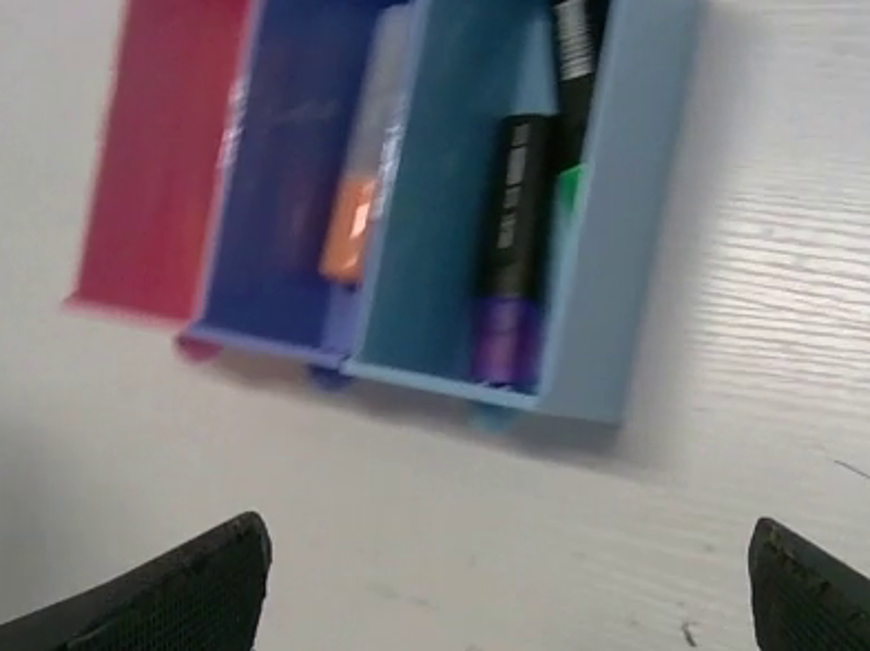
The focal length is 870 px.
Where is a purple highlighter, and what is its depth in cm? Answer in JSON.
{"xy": [525, 169], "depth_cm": 33.2}
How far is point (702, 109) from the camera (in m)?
0.318
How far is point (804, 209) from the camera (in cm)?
30.0
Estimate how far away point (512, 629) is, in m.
0.340
